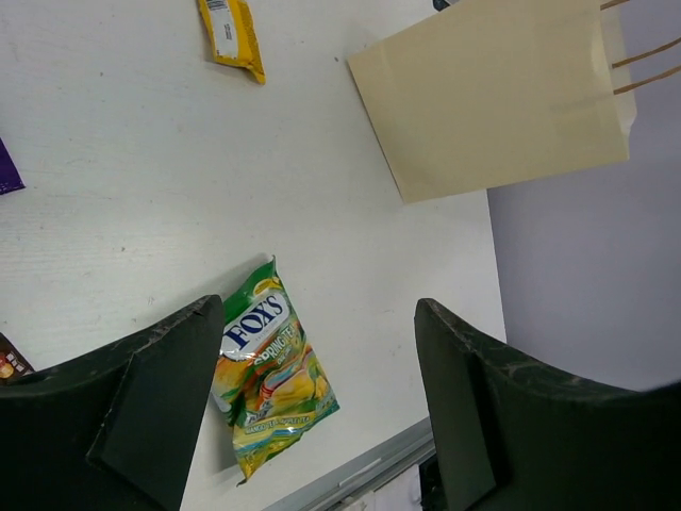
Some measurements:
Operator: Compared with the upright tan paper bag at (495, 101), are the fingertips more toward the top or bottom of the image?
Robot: bottom
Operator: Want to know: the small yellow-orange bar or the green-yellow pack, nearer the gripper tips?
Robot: green-yellow pack
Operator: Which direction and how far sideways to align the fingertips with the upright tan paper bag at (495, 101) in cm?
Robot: right: 18
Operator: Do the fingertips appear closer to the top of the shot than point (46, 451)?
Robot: yes
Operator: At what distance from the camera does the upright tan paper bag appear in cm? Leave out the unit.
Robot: 44
